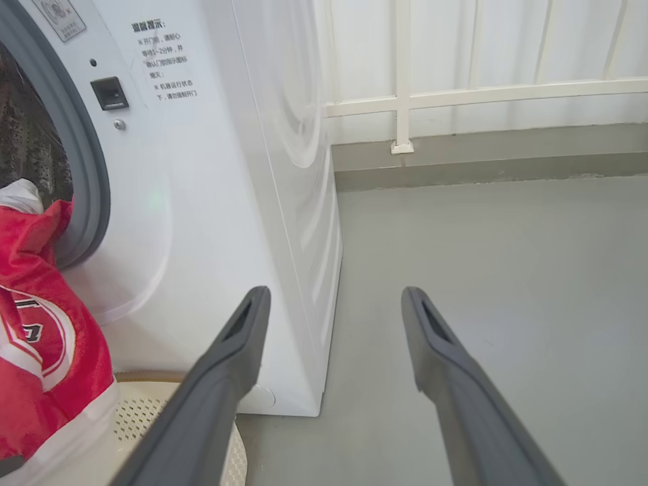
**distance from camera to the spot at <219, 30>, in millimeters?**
Approximately 199 millimeters.

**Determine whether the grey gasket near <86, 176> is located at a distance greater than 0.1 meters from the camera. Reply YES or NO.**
YES

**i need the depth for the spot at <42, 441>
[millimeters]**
About 271 millimeters.

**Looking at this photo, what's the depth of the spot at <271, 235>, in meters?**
Maybe 0.283 meters.

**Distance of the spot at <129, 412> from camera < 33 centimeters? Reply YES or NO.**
NO

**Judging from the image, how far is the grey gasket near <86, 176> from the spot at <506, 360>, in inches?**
approx 22.5 inches

